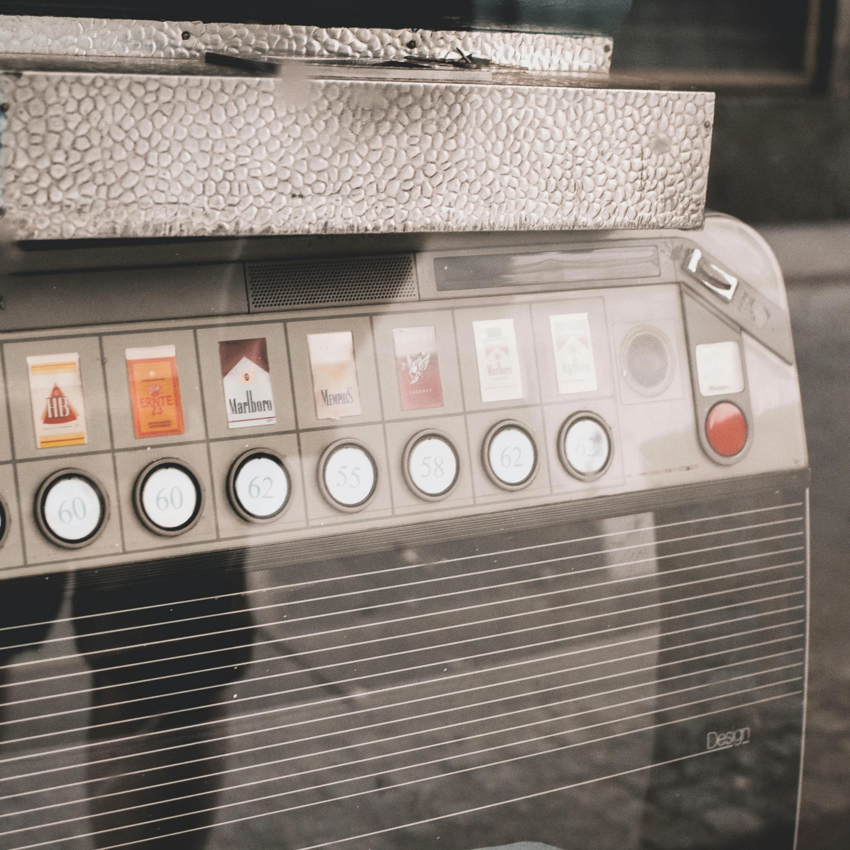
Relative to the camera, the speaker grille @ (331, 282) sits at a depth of 987 millimetres.
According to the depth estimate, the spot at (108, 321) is 925 millimetres from the camera.
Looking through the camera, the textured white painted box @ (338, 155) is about 842 millimetres away.
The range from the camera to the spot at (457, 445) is 1018 millimetres.
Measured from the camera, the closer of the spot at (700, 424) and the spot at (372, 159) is the spot at (372, 159).
